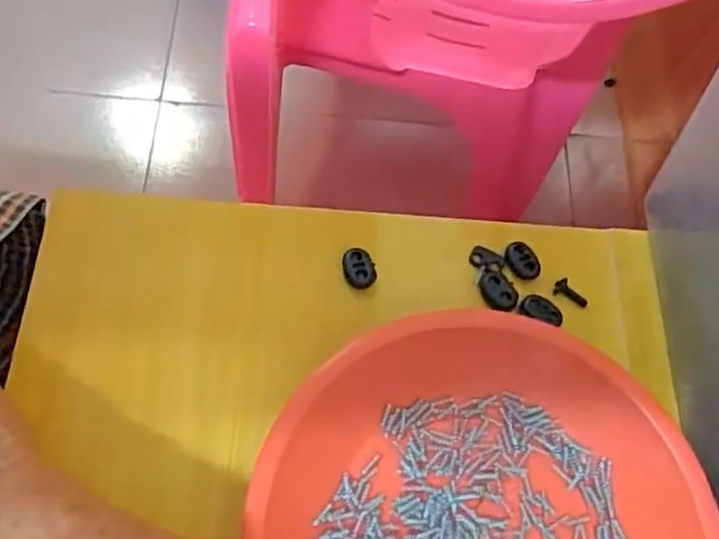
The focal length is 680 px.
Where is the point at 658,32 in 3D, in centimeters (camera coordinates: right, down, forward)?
(41.7, -33.1, 94.6)

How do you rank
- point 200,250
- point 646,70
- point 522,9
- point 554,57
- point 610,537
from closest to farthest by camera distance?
1. point 610,537
2. point 200,250
3. point 522,9
4. point 554,57
5. point 646,70

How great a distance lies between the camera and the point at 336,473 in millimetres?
302

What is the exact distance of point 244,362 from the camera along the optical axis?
0.329 metres

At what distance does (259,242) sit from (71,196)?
10.0cm

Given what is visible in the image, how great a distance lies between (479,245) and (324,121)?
66.1cm

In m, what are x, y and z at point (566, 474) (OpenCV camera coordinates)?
(0.095, 0.094, 0.311)

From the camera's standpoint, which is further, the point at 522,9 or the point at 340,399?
the point at 522,9

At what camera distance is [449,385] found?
12.64 inches

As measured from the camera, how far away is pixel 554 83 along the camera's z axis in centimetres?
69.4

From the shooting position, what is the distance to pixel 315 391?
0.301 m

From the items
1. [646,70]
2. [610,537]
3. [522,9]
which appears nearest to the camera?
[610,537]

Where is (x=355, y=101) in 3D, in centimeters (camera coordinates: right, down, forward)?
(-0.6, -23.4, 94.9)

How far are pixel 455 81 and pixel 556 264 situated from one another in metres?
0.343

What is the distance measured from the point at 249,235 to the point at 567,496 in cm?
19.9

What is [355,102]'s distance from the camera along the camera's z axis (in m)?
0.950

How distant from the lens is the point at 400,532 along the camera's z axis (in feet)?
0.962

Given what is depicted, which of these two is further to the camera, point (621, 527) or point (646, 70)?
point (646, 70)

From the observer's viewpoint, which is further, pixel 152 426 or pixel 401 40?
pixel 401 40

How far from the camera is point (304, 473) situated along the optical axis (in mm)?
293

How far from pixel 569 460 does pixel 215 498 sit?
6.35 inches

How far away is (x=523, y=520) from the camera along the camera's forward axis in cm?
30.1

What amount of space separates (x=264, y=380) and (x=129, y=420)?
0.064 m
